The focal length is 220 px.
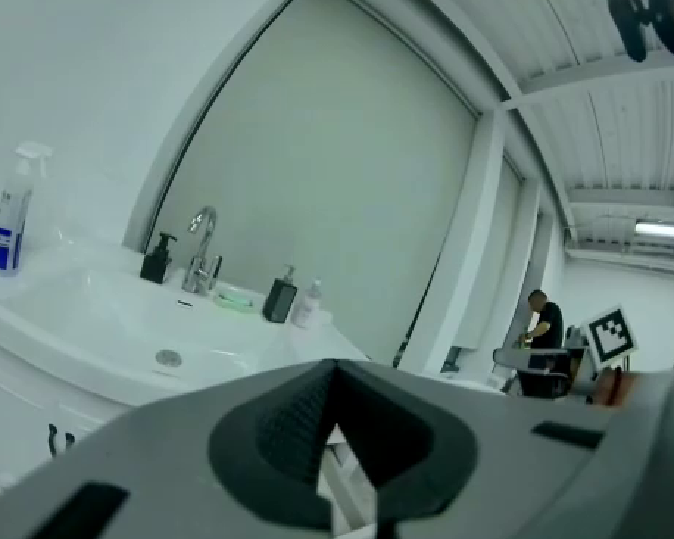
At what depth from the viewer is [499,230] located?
178.0 cm

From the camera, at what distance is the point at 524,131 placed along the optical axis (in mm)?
1493

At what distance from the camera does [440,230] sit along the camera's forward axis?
4.631 ft

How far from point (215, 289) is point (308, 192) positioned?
1.883 ft

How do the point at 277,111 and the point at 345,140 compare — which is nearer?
the point at 277,111

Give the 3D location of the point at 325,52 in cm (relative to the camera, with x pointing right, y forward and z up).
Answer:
(-5.7, 82.8, 109.4)

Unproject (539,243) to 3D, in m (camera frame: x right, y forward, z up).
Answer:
(2.519, 2.186, 0.279)

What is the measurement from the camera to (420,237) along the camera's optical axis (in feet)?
4.373

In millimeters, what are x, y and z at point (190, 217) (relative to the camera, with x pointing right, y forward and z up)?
(-579, 769, 200)

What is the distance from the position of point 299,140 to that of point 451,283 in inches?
47.93

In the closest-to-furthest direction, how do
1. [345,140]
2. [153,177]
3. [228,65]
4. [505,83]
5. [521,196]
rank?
[153,177], [228,65], [345,140], [505,83], [521,196]

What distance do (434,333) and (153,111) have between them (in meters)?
1.757

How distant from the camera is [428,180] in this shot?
1274 mm

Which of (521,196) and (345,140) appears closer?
(345,140)

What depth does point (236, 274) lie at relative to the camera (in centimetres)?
89.9

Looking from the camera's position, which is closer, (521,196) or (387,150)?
(387,150)

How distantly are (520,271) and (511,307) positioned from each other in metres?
0.354

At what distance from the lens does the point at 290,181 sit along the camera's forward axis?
916mm

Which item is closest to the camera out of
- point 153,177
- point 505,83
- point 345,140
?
point 153,177

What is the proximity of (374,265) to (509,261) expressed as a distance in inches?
65.65

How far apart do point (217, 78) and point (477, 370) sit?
9.416 ft

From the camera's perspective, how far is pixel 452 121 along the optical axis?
1290mm

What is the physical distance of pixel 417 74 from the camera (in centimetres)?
108.3
